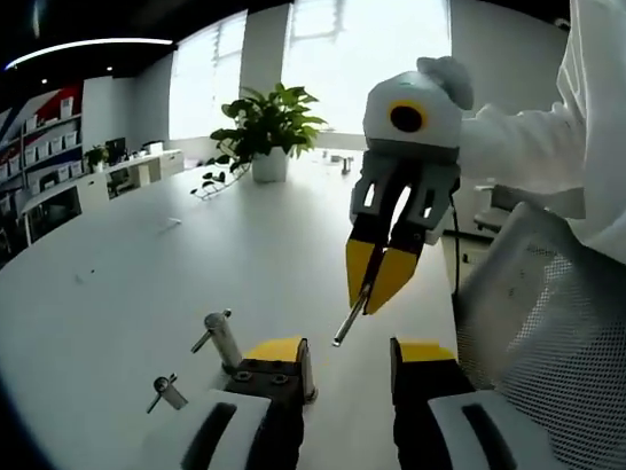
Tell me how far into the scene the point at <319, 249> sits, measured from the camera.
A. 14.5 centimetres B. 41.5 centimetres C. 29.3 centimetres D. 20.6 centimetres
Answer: B
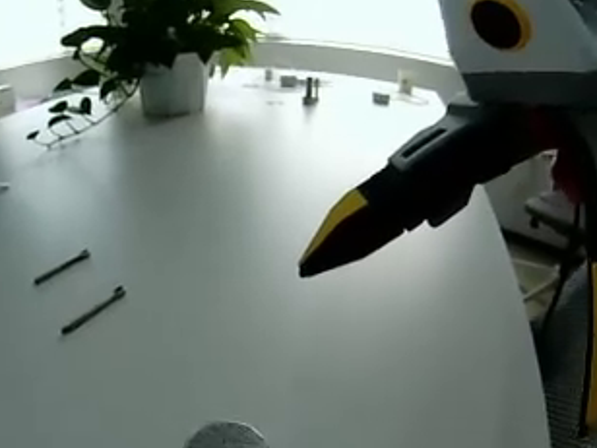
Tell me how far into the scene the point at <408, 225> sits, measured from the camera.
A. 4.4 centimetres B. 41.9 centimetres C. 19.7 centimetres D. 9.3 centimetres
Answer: C
